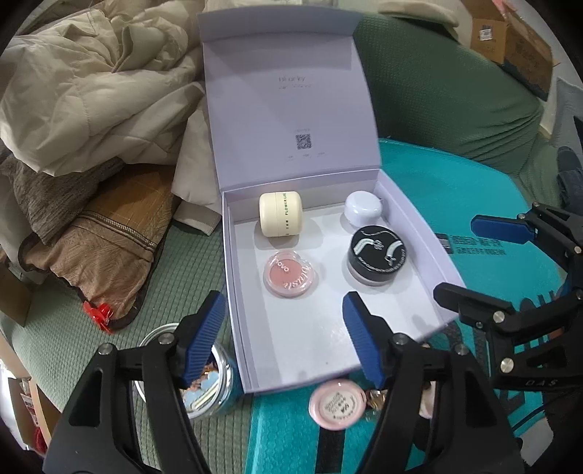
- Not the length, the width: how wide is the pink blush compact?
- 0.049 metres
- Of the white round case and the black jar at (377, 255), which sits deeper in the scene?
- the white round case
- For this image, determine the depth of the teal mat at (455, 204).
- 0.317 metres
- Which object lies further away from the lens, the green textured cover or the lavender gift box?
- the green textured cover
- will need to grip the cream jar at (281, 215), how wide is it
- 0.047 metres
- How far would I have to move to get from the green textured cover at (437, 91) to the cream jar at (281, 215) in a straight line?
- 0.500 metres
